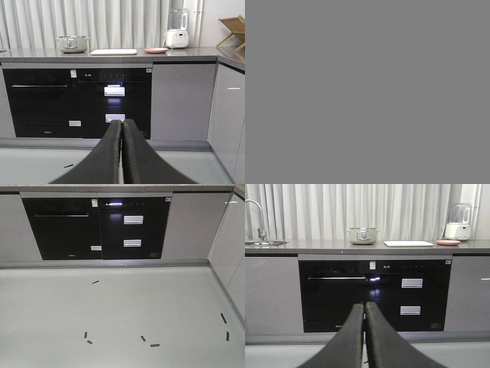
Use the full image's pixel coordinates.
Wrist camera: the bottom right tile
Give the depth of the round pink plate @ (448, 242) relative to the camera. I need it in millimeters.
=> Approximately 1540 mm.
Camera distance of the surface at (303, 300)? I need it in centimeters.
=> Approximately 149.7 cm.
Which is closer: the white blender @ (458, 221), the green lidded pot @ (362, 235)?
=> The green lidded pot.
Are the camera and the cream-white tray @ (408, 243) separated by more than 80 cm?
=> Yes.
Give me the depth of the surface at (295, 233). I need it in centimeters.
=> Approximately 203.0 cm.
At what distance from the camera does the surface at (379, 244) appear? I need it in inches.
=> Approximately 64.8 in.
